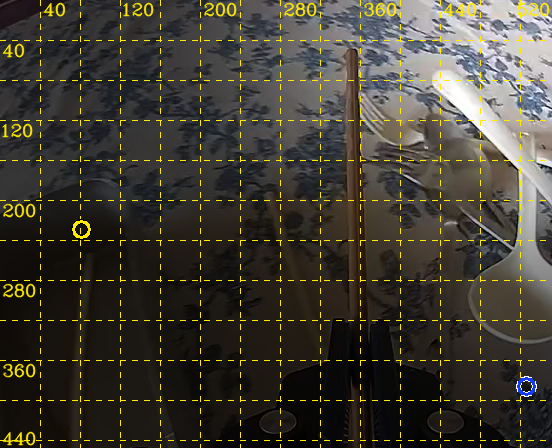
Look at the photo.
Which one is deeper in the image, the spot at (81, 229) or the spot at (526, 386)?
spot at (81, 229)

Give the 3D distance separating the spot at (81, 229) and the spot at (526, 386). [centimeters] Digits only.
24.7

